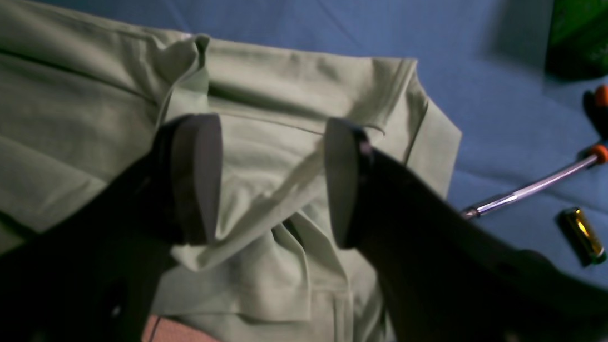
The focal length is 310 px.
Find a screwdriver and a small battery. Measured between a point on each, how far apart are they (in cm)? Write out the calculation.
Screwdriver: pixel (604, 150), depth ≈ 25.1 cm
Small battery: pixel (579, 228), depth ≈ 23.8 cm
Difference in the image plane ≈ 7.1 cm
Depth difference = 25.1 - 23.8 = 1.3 cm
Straight-line distance = √(difference in the image plane² + depth difference²) = √(7.1² + 1.3²) = 7.2 cm
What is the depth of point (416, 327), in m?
0.067
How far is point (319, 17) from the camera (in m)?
0.280
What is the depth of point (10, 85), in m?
0.237
